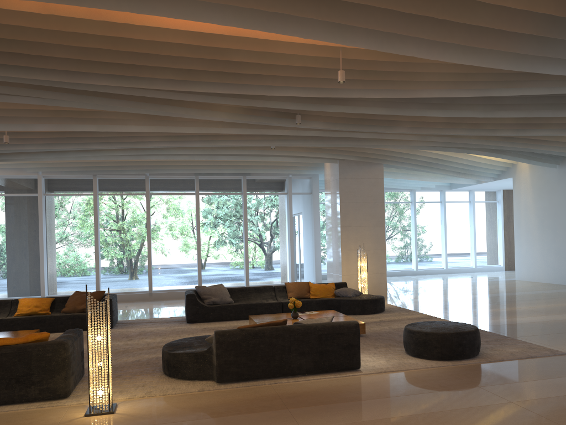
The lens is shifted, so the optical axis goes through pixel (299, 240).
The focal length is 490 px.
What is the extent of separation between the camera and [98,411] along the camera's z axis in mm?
4533

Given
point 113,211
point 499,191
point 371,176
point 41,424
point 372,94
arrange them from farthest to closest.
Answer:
point 499,191
point 113,211
point 371,176
point 372,94
point 41,424

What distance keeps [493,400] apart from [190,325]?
6.02 metres

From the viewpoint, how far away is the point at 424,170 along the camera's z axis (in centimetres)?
1430

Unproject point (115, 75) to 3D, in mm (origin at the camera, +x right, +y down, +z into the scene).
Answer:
(-2260, -2020, 5997)

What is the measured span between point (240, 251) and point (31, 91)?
8.80 meters

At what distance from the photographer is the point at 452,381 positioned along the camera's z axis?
5.23m

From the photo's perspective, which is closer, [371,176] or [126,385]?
[126,385]

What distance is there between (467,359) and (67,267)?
11.3m

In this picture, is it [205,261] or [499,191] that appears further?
[499,191]

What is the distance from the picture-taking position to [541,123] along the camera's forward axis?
9.41m

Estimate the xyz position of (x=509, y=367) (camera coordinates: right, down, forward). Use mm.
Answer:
(2443, 1472, 5719)

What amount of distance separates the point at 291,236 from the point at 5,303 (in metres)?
7.78

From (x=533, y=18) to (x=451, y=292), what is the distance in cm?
931

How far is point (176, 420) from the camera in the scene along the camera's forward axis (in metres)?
4.31

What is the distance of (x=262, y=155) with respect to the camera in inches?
462

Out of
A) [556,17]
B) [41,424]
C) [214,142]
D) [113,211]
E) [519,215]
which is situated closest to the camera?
[41,424]

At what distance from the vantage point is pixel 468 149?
11.6 m

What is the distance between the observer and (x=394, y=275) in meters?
19.8

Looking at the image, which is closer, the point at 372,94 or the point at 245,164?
the point at 372,94

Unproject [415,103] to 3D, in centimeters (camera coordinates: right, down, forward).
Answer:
(184, -218, 780)

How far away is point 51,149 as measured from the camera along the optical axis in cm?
988

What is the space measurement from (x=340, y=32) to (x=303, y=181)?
10.2 meters
